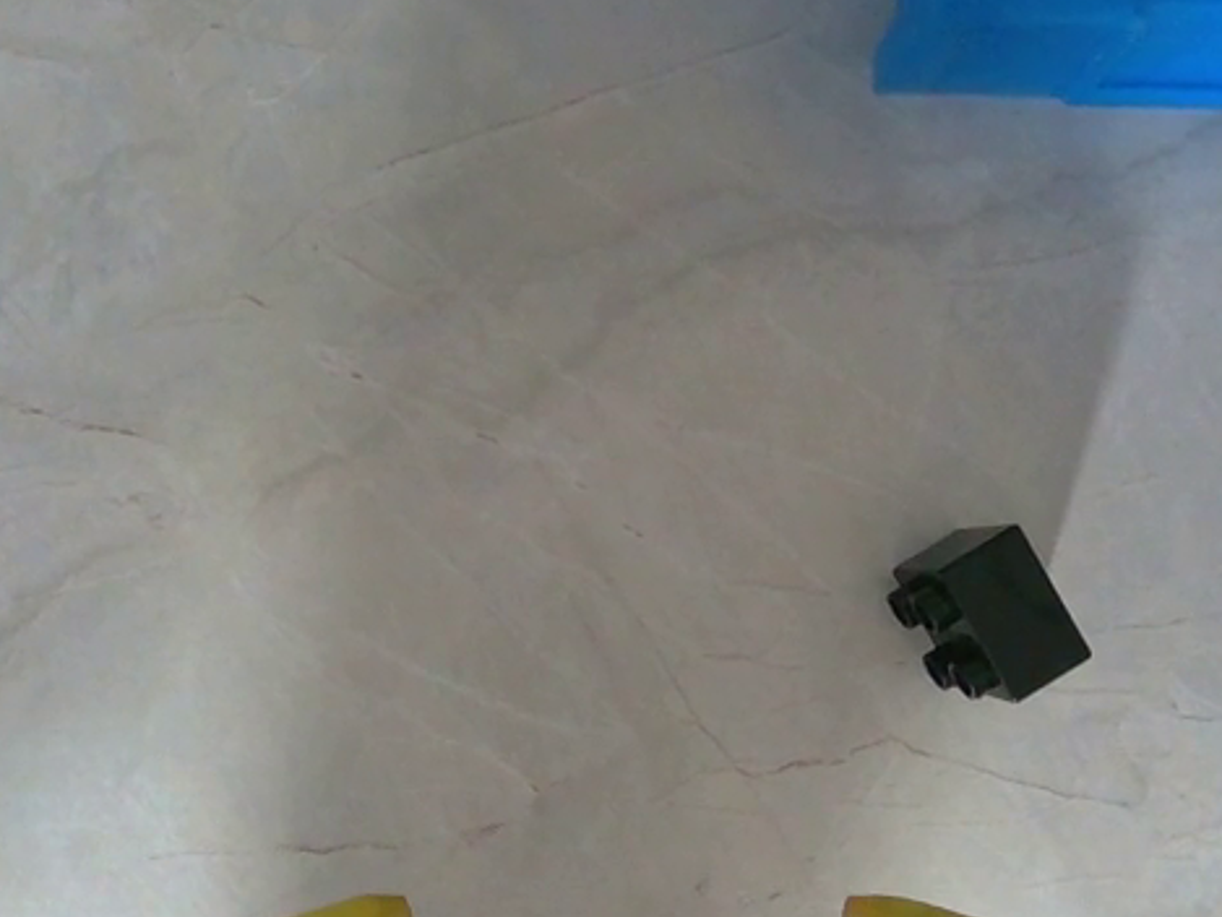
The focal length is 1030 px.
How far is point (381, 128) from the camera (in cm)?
23.0
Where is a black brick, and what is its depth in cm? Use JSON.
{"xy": [991, 613], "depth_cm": 20.5}
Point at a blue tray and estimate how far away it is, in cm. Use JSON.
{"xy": [1155, 42], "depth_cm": 19.8}
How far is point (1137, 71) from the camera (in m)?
0.21
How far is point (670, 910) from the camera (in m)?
0.23
